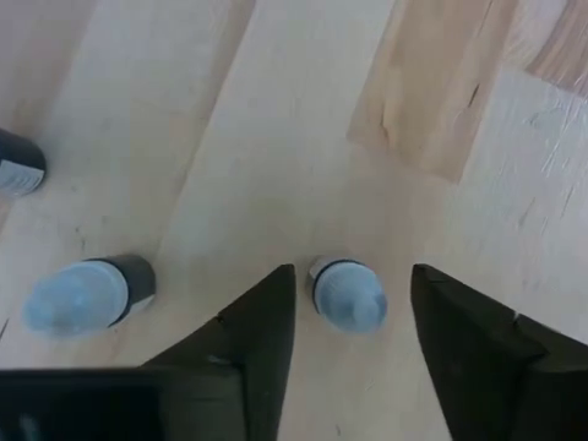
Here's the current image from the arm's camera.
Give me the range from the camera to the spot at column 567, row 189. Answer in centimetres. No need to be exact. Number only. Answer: 14
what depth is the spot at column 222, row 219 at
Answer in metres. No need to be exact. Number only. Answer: 0.13
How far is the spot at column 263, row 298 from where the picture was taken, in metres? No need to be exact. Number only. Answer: 0.08
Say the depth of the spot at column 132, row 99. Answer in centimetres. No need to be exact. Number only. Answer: 13
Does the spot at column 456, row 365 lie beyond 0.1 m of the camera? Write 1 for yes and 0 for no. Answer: 0
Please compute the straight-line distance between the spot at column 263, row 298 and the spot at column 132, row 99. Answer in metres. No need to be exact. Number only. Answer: 0.09
